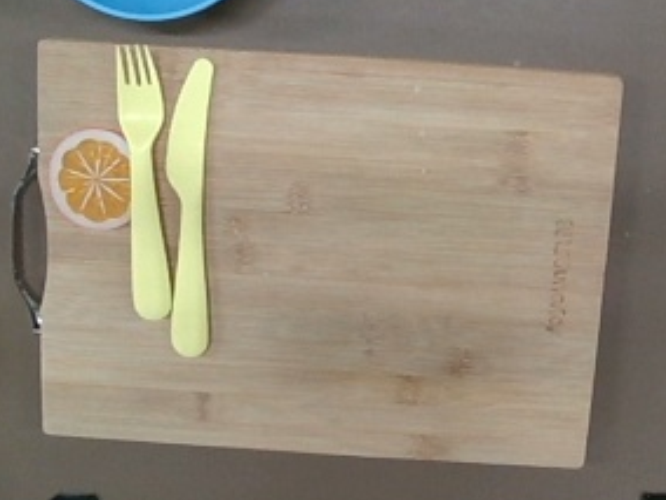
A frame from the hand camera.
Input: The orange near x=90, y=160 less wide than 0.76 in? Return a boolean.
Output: false
